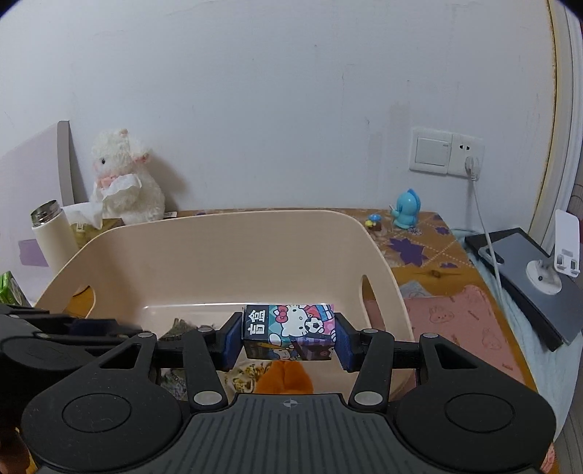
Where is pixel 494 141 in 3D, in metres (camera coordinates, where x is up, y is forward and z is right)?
(0.247, 0.422, 0.438)

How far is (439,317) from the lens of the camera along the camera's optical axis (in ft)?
0.667

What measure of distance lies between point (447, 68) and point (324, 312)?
0.525m

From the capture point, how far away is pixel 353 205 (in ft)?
1.801

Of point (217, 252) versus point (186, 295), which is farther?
point (186, 295)

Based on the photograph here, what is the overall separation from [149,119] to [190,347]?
0.560m

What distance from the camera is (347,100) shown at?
42.9 centimetres

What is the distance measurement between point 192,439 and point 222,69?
539 millimetres

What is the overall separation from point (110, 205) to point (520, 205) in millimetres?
910

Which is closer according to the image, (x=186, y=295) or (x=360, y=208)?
(x=186, y=295)

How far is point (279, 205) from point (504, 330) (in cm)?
47.0

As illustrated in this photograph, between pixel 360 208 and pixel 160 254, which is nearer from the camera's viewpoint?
pixel 160 254

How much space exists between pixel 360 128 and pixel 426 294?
332 mm

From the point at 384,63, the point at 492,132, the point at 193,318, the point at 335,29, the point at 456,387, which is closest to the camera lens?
the point at 456,387

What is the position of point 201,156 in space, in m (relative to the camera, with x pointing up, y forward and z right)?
(0.205, 0.511, -0.180)

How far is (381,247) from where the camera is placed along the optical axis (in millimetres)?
424

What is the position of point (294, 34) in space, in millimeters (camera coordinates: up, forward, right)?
(391, 363, 8)

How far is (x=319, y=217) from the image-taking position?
0.876 feet

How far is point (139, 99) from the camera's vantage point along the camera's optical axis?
0.437 metres

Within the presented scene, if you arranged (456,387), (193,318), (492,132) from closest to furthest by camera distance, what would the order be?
(456,387)
(193,318)
(492,132)

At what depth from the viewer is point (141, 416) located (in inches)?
1.81

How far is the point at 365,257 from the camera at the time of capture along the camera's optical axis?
23.1cm

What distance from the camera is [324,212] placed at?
26.4 centimetres
